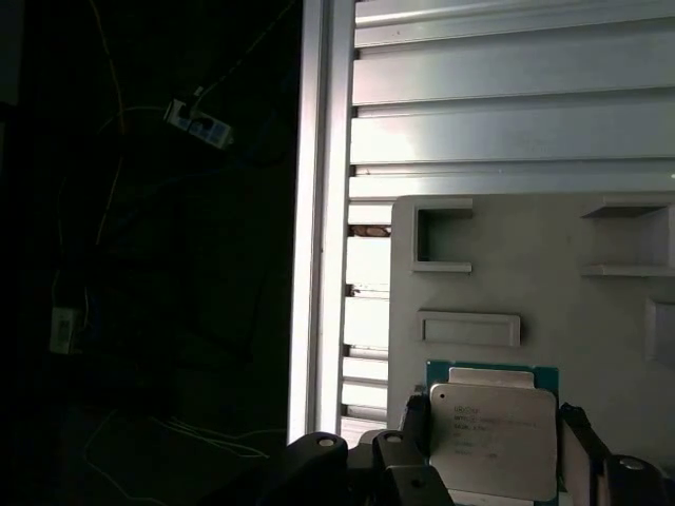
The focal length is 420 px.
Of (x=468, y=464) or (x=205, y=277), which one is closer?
(x=468, y=464)

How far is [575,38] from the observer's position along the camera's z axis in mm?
240

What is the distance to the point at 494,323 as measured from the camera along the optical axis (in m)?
0.233

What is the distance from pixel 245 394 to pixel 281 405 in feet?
0.354

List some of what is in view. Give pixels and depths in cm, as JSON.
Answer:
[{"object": "grey tray", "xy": [475, 274], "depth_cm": 24.4}, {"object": "cpu", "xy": [492, 438], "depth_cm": 14.1}]

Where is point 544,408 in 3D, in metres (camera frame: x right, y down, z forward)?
(0.070, 0.049, 0.139)

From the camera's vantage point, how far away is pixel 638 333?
22.2cm

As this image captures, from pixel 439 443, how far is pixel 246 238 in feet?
3.492

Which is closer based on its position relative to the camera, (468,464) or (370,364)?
(468,464)

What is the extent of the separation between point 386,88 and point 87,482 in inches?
59.56

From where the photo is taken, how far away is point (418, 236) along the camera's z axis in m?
0.223

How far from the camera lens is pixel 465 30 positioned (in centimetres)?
25.5

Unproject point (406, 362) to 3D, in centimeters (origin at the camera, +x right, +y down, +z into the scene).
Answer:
(4.3, 6.1, 25.2)

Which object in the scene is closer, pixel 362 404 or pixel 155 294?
pixel 362 404

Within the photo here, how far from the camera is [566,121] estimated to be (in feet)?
0.787

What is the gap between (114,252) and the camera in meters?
1.282

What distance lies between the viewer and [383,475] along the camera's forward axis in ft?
0.327

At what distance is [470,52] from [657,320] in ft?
0.604
